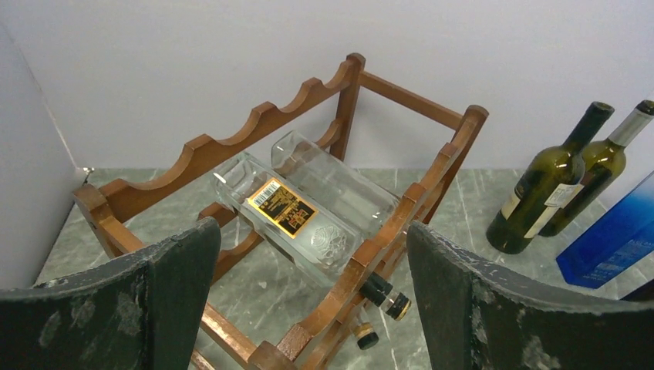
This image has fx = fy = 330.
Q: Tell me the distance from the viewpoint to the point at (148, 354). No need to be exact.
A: 4 inches
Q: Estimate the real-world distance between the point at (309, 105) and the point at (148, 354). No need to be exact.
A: 16 inches
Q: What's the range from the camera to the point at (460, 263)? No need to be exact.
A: 4 inches
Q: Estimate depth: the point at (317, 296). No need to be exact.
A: 20 inches
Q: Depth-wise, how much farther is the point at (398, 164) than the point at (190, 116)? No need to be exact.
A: 6 inches
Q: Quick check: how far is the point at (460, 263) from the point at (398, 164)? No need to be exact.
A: 27 inches
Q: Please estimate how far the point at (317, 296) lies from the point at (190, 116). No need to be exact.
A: 16 inches
